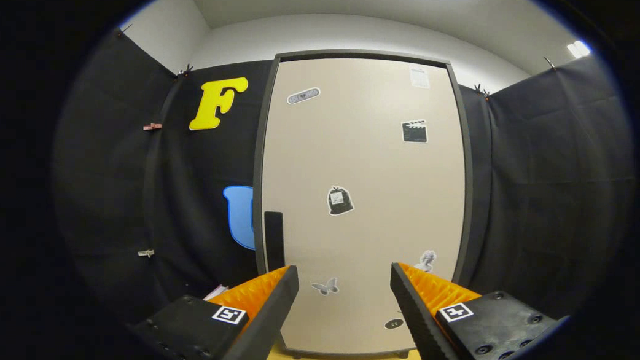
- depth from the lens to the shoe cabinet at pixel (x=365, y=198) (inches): 11.6
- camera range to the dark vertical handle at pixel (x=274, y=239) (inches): 11.9
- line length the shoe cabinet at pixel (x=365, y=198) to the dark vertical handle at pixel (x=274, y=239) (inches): 6.3
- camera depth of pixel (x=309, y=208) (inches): 11.9
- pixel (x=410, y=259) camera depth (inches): 11.0
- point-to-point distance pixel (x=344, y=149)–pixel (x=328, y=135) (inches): 1.4
